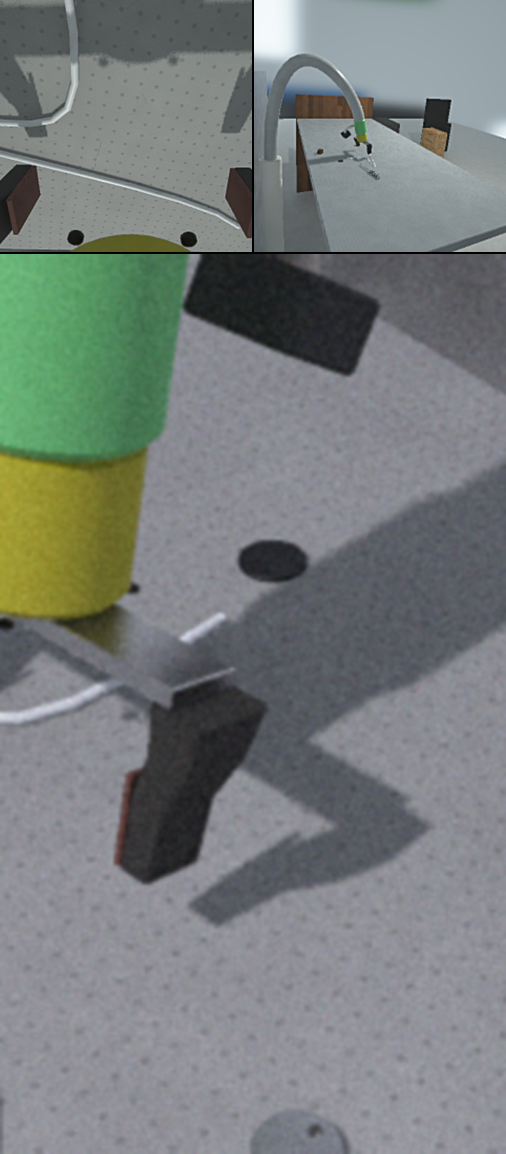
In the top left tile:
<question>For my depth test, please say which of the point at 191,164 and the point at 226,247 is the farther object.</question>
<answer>The point at 226,247 lies farther out.</answer>
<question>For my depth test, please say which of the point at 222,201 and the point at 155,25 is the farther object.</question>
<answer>The point at 222,201 lies farther out.</answer>
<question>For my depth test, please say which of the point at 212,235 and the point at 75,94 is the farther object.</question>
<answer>The point at 212,235 lies farther out.</answer>
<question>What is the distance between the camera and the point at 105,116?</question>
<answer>The camera is 138 mm from the point at 105,116.</answer>
